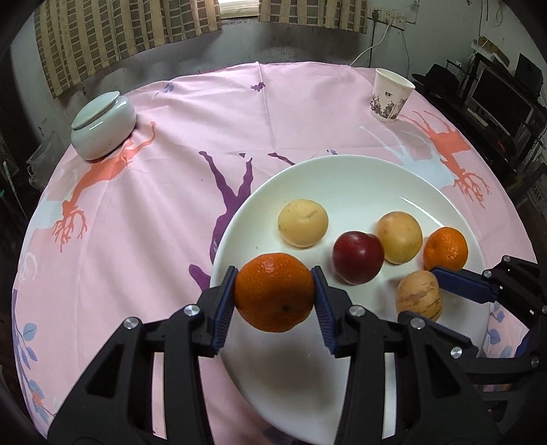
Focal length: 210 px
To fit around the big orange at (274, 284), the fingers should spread 0.04 m.
